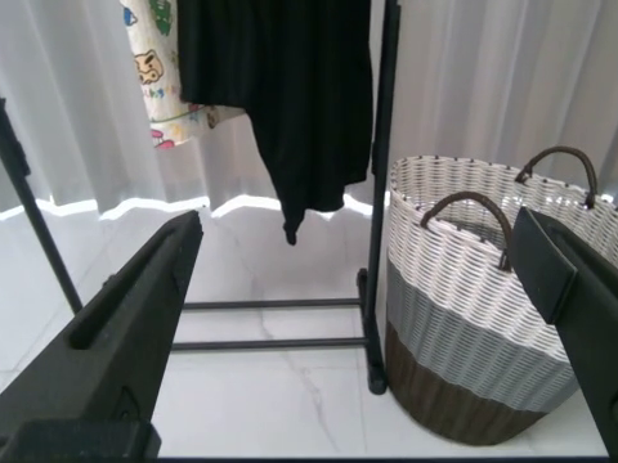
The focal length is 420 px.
Prompt: Is the point at (247, 256) farther from the camera than the point at (531, 374)? Yes or no?
Response: Yes

Prompt: Checking: how far is the point at (352, 165) from my camera right now?
Response: 0.87 m

Prompt: At what distance from the camera does the point at (483, 133) appear?
Response: 1.53 m

Prompt: Distance, the point at (531, 374) to the point at (608, 43)?
Response: 1.27 m

Prompt: Determine the distance from the point at (470, 58) to the point at (247, 256).
Response: 0.99 m

Prompt: Estimate how far from the lens the point at (608, 43) is.
Response: 1.33 m

